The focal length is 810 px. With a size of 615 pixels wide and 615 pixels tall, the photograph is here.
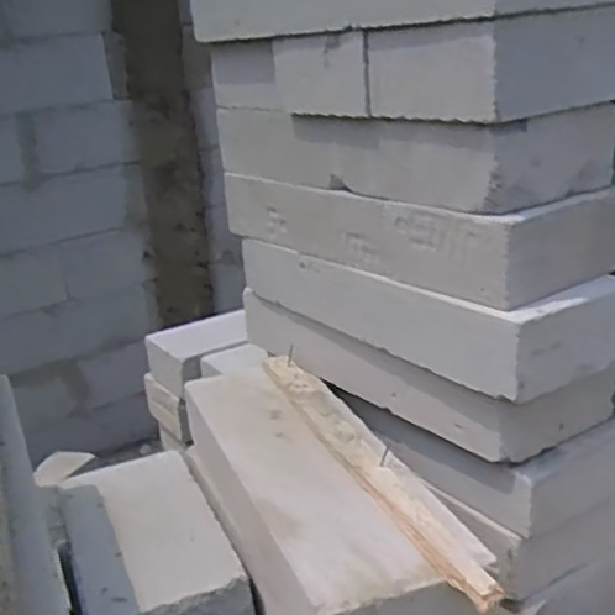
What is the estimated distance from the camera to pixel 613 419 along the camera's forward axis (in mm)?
1045

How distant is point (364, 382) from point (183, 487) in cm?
30.8

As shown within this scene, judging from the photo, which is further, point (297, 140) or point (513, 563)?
point (297, 140)

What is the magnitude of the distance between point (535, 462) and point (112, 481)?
25.85 inches

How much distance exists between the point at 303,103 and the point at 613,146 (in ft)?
1.283

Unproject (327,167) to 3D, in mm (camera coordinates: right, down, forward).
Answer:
(27, -188, 1109)

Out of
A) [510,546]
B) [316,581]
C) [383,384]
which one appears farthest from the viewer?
[383,384]

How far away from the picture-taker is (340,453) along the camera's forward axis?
102.2 centimetres

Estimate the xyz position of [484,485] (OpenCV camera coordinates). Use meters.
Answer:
(0.226, 0.228, 1.032)

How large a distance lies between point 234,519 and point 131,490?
22.5 centimetres

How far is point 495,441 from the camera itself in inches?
38.21

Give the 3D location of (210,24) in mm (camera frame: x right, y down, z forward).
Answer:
(-144, -418, 1225)

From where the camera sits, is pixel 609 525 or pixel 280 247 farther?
pixel 280 247

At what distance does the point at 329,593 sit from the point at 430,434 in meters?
0.367

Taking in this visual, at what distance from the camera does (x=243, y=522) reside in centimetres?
104.1

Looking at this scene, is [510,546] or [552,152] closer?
[552,152]

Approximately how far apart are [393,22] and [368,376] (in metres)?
0.475

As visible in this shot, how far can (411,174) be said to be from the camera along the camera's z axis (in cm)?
98.3

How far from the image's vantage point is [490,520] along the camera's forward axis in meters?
1.020

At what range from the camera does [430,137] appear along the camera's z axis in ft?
3.073

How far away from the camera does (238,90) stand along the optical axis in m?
1.261

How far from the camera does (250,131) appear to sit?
1.256 meters

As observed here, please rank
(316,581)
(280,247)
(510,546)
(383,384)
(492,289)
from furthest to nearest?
(280,247) > (383,384) > (510,546) > (492,289) > (316,581)
